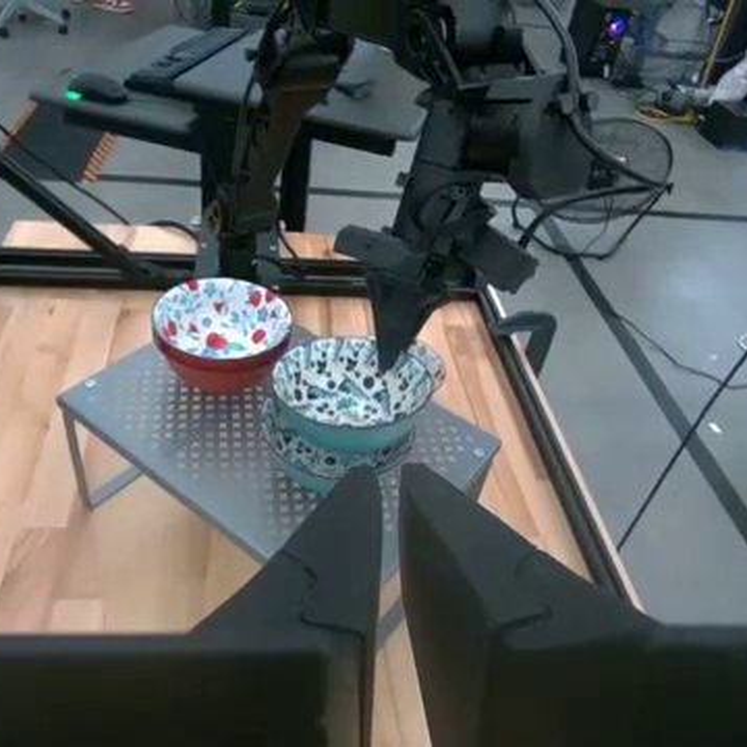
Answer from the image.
Determine the axial distance between the fingertips and the teal mini bowl seen at x=349, y=405.
A: 72.6 centimetres
B: 36.6 centimetres
C: 144.0 centimetres
Answer: B: 36.6 centimetres
